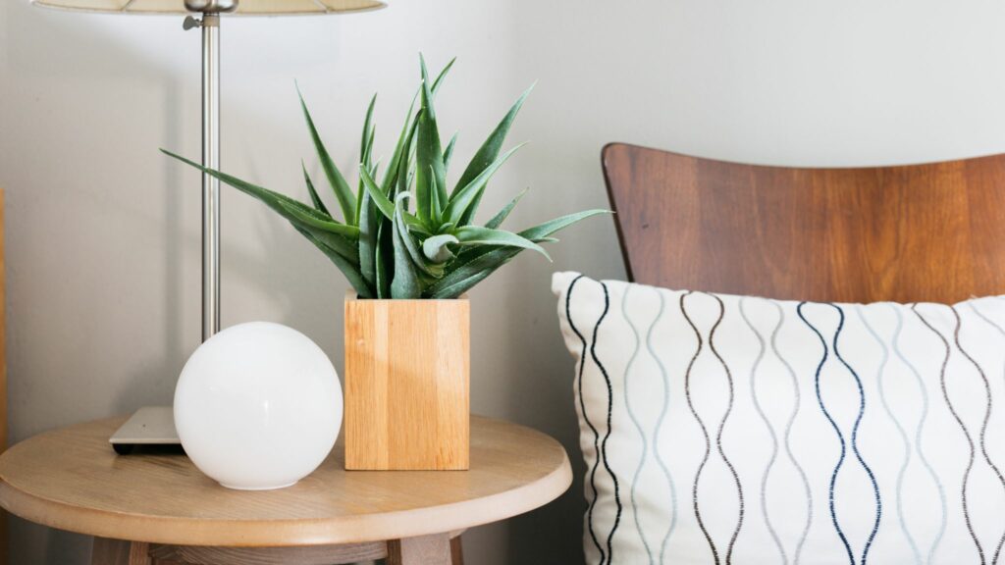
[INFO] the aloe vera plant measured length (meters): 0.360
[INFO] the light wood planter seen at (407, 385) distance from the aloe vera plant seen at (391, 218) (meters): 0.137
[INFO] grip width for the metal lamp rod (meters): 0.015
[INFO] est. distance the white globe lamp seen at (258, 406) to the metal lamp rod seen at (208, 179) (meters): 0.287
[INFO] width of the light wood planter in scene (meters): 0.101
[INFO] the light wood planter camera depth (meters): 1.095
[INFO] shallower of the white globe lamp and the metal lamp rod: white globe lamp
